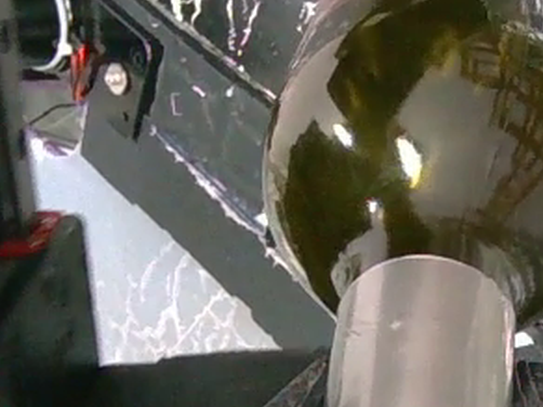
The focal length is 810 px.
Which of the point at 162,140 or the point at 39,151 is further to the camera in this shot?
the point at 39,151

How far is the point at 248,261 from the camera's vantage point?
49.4 cm

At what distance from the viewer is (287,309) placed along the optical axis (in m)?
0.477

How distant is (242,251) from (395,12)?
1.168ft

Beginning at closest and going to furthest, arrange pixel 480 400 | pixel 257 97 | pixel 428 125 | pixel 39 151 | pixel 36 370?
pixel 480 400 < pixel 428 125 < pixel 36 370 < pixel 257 97 < pixel 39 151

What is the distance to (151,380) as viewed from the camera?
7.35 inches

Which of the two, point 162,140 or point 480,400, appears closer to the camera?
point 480,400

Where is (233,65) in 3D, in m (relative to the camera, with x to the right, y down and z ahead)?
(-0.018, -0.076, 0.475)

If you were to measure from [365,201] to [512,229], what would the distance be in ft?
0.083

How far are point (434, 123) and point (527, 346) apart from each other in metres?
0.254

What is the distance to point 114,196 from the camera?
1.933 ft

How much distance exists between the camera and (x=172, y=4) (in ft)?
1.656

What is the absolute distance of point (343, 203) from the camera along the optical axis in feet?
0.462

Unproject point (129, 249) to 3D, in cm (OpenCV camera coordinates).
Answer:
(-9.3, 3.3, 58.7)

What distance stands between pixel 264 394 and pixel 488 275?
0.067 meters

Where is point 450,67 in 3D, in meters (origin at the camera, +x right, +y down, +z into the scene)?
(0.031, -0.024, 0.138)

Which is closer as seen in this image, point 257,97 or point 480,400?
point 480,400

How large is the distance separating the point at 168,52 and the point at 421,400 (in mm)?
434

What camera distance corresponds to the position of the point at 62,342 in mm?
171

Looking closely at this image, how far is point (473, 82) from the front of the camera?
0.449 feet

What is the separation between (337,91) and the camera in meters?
0.146

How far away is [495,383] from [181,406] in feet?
0.278

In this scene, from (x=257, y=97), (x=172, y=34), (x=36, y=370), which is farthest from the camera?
(x=172, y=34)
